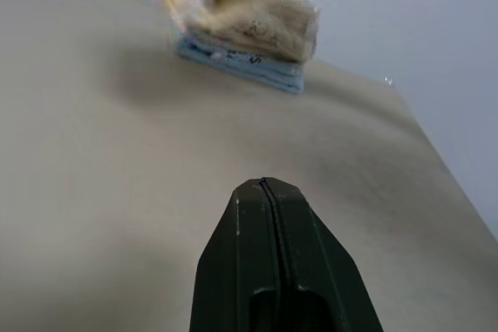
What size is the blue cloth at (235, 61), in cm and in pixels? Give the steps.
True size ≈ 15.5 cm
Edge pixels: (177, 46), (302, 80)
Size in pixels = √((302 - 177)² + (80 - 46)²) = 130 px
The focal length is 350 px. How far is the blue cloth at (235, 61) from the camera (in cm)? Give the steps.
Distance from the camera = focal length × true size / size in pixels = 350 × 15.5 / 130 = 41.7 cm
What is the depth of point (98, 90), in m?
0.271
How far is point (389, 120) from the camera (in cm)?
43.1
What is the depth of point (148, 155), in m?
0.214
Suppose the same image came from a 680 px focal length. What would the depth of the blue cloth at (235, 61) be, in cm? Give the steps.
Distance from the camera = focal length × true size / size in pixels = 680 × 15.5 / 130 = 81.1 cm
